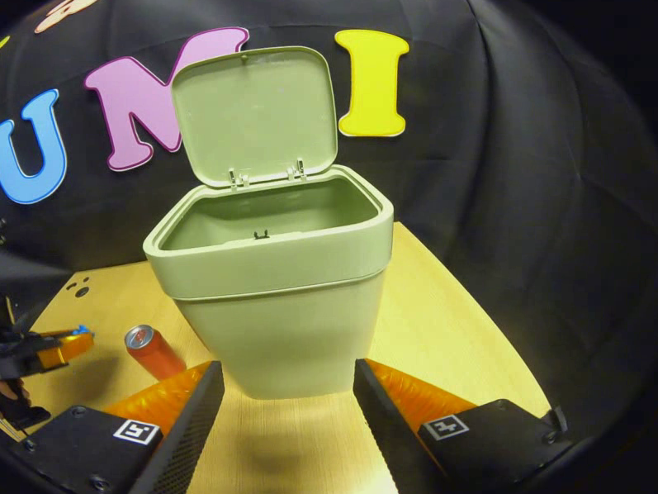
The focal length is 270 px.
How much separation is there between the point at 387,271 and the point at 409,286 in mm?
66

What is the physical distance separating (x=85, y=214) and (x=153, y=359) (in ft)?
1.680

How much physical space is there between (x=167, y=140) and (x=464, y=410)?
0.611 m

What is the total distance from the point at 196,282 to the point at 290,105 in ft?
0.846

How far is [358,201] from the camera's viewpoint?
270mm

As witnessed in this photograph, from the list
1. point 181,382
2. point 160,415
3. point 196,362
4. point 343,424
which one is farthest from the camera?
point 196,362

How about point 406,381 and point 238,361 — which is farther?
point 238,361

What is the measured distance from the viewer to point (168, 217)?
224 mm

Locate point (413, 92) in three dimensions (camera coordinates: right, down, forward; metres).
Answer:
(0.208, -0.391, 0.478)

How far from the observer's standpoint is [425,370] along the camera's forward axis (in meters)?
0.337

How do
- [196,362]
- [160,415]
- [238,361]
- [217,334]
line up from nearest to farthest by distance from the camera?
[160,415] < [217,334] < [238,361] < [196,362]

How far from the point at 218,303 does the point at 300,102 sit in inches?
10.83

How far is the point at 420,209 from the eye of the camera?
715 mm

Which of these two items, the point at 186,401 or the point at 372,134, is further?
the point at 372,134

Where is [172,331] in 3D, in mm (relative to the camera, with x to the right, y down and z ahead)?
(-309, 195, 438)

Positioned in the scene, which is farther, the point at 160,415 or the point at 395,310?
the point at 395,310

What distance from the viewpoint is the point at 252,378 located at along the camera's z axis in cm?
26.2

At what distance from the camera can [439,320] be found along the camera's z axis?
426mm

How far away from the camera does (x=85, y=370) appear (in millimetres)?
302

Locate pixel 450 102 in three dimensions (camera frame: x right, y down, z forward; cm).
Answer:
(31.6, -39.3, 50.5)

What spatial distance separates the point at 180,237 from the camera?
24.0 cm

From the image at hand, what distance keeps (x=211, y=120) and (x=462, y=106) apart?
59.0 centimetres

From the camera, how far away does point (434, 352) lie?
0.366 m
